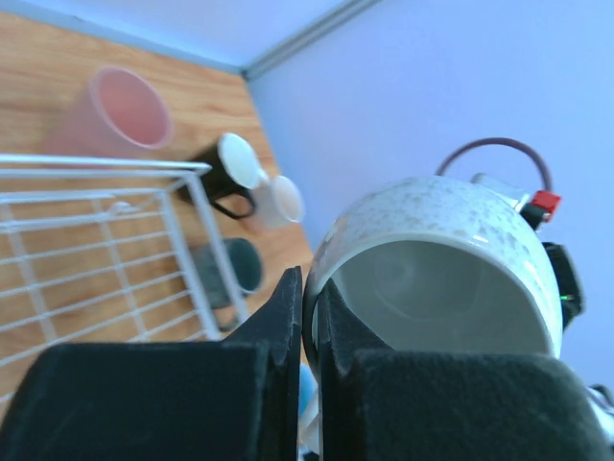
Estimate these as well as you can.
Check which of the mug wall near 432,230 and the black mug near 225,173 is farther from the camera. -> the black mug
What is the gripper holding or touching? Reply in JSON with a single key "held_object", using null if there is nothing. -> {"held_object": "white speckled cup"}
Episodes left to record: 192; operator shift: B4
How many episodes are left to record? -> 192 episodes
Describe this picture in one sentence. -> A black gripper holds a pale speckled cup near a wooden surface with a white wire rack and several other cups, beside a large pale blue-white surface.
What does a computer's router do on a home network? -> It passes data between the devices at home and the internet.
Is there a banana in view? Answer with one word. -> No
